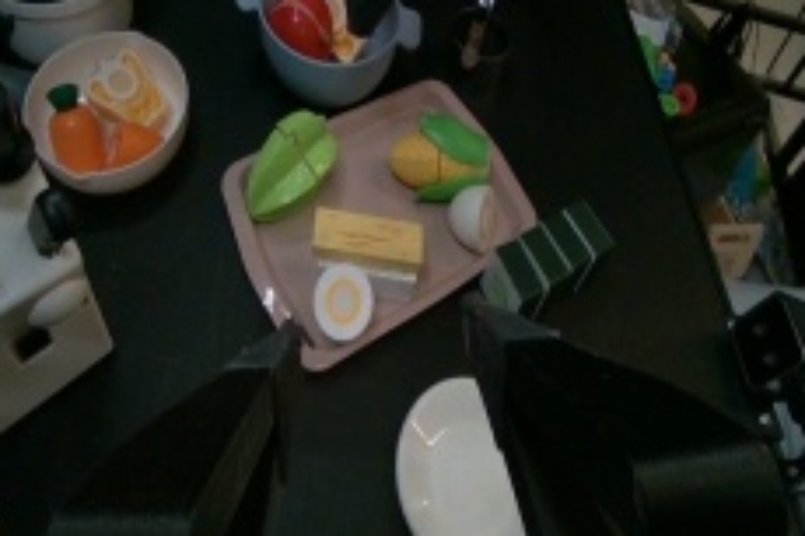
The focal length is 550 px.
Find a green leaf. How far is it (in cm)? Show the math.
Location: (292, 162)
Edges: (259, 151), (319, 187)
Span in the image = √((319 - 259)² + (187 - 151)²) = 70 px
Physical span ≈ 4.9 cm
Depth = focal length × physical span / span in the image = 550 × 4.9 / 70 = 38.5 cm
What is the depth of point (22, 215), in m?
0.27
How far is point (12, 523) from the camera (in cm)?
30.4
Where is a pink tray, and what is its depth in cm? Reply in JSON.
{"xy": [397, 310], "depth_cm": 38.7}
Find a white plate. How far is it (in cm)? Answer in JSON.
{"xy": [463, 481], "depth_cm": 34.6}
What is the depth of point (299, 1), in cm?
46.9
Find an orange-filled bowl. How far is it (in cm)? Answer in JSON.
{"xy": [110, 106], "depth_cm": 41.0}
